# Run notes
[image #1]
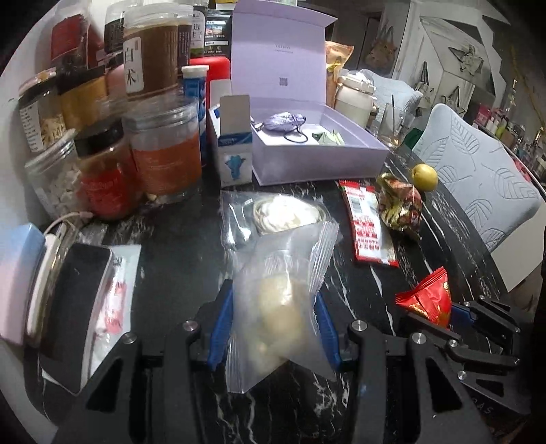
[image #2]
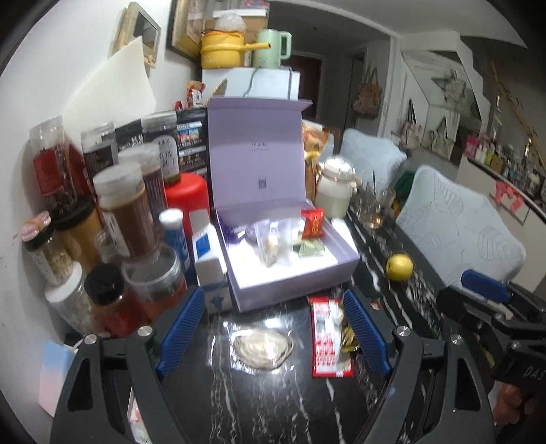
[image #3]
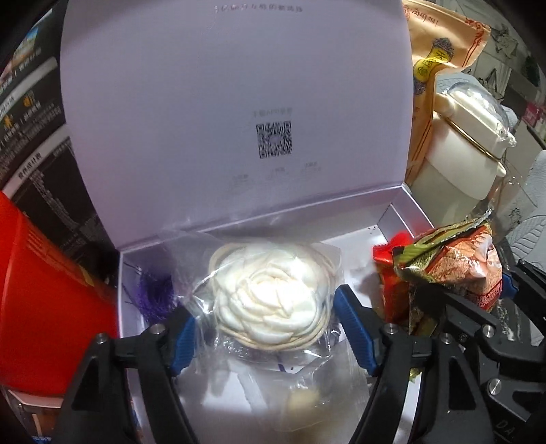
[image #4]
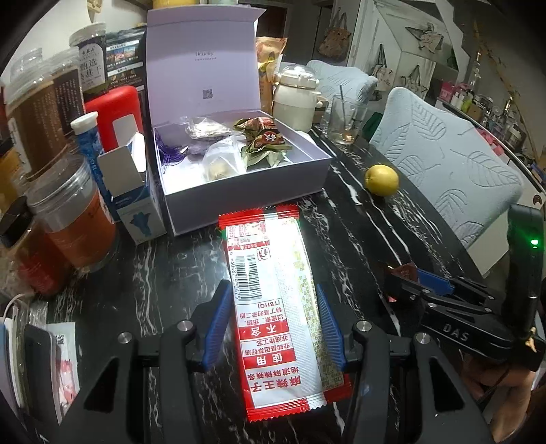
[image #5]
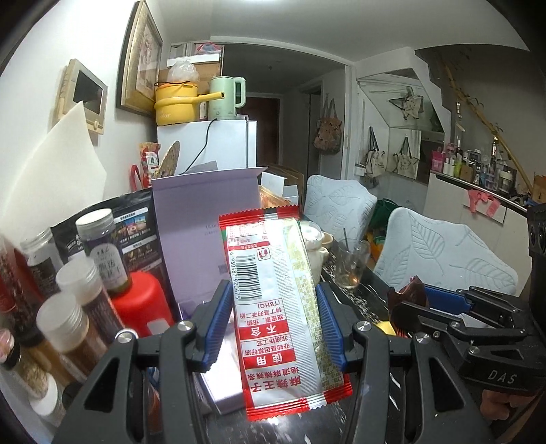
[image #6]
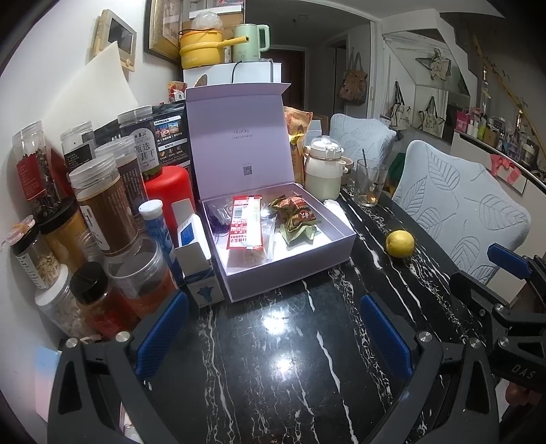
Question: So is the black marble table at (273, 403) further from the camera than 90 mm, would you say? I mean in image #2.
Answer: Yes.

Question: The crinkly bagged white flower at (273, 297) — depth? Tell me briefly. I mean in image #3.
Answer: Roughly 95 mm from the viewpoint.

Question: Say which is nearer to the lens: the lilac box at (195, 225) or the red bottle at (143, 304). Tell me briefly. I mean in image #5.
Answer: The red bottle.

